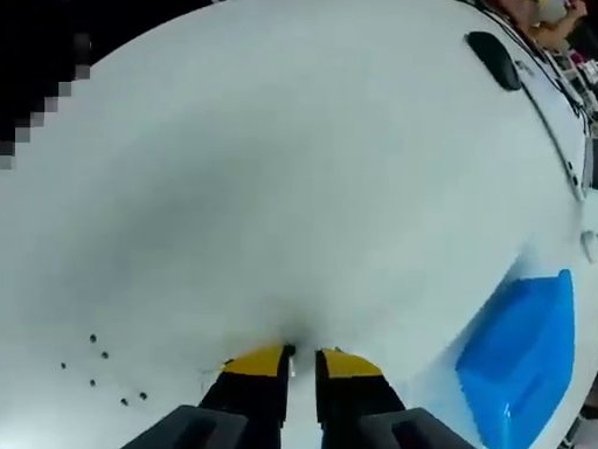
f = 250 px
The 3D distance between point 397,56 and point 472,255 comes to 0.175 metres.
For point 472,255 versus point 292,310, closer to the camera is point 292,310.
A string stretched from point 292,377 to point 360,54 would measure 0.231 metres.
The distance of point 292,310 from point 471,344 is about 0.135 metres.
